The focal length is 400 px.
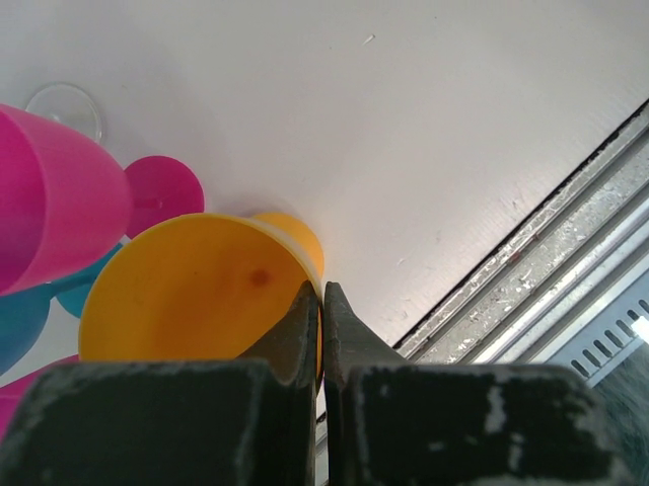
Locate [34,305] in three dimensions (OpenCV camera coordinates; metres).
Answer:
(-0.168, 0.035, 0.223)

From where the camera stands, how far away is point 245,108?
30.3 centimetres

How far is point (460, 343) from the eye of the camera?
0.308m

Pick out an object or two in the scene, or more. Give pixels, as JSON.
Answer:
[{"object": "orange wine glass", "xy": [194, 298]}]

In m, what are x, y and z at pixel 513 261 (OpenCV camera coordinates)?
(0.142, 0.014, 0.299)

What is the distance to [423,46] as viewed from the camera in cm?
29.0

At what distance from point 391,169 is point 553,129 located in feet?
0.400

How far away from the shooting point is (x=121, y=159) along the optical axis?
0.313m

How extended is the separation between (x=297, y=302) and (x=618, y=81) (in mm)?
305

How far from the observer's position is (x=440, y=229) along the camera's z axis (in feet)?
0.988

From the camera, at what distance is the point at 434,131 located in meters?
0.295

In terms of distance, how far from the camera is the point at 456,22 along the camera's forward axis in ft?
0.941

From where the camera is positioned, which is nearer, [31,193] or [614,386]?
[31,193]

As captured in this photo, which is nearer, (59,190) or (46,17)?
(59,190)

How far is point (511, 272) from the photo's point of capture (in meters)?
0.300

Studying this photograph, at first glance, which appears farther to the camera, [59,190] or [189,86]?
[189,86]

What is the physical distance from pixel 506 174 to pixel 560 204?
0.150 feet

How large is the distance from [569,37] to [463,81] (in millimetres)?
80
